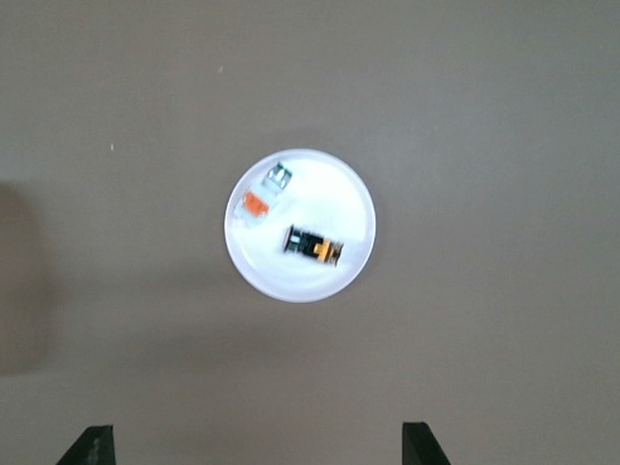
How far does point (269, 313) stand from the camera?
622 millimetres

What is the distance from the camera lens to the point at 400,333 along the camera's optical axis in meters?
0.62

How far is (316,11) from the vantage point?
1.974ft

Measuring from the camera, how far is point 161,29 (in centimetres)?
60.2

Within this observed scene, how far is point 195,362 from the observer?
24.61 inches

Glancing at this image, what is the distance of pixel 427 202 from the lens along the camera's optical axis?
615 mm

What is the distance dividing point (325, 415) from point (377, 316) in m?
0.15

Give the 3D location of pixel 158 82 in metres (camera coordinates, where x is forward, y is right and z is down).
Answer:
(0.606, -0.189, -0.186)

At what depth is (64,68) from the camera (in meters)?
0.60

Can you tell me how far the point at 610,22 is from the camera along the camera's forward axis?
602mm

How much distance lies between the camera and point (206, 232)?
617mm

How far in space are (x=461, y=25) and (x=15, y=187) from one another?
592mm

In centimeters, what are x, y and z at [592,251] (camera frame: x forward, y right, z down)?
(61.7, 35.2, 2.4)

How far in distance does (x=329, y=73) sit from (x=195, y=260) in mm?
285

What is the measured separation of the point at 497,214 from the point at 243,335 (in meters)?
0.35

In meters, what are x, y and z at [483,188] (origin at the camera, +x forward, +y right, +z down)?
(0.613, 0.213, -0.054)

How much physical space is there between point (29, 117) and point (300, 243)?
0.38 meters

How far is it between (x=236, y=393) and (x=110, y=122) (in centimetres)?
38.3
